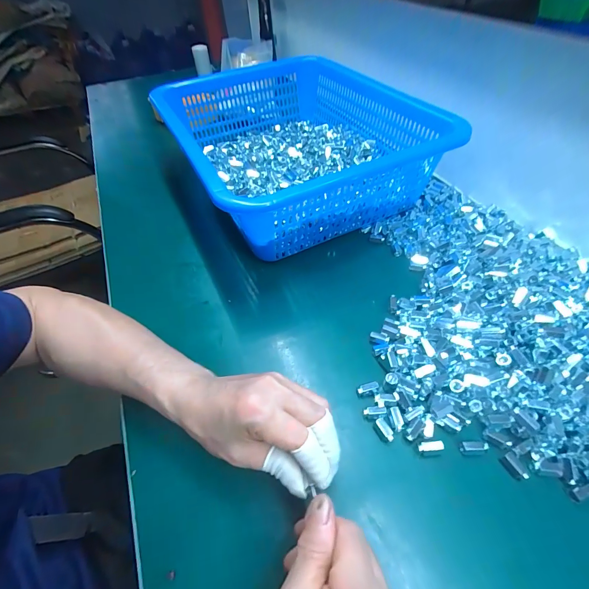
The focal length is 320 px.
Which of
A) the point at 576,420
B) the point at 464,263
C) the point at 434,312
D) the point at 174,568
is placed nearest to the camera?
the point at 174,568

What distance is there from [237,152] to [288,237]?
0.24 metres

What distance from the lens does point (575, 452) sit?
0.891ft

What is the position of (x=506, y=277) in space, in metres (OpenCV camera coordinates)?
(0.240, -0.019, 0.361)

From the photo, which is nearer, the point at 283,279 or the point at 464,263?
the point at 464,263

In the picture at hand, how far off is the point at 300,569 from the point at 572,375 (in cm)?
29.4

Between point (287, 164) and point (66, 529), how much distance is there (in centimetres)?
53.7

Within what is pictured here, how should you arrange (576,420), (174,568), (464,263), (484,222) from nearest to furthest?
(174,568)
(576,420)
(464,263)
(484,222)

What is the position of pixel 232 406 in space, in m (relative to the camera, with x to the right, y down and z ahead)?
(-0.046, 0.082, 0.234)

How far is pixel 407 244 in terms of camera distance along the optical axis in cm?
46.3

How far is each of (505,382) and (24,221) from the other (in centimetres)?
102.8

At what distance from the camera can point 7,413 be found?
56.2 centimetres

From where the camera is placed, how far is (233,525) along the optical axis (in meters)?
0.26

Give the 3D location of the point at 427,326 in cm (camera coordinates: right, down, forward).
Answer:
(14.8, 3.5, 35.5)

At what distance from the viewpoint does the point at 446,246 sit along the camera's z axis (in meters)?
0.44

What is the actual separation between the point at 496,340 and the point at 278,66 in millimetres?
646

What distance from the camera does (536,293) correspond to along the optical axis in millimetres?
340

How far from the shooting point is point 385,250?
0.47 meters

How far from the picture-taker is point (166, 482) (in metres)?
0.29

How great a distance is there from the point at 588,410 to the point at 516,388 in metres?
0.06

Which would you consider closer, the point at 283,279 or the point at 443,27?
the point at 283,279

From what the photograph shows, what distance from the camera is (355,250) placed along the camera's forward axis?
1.559ft

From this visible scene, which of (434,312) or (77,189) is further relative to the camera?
(77,189)
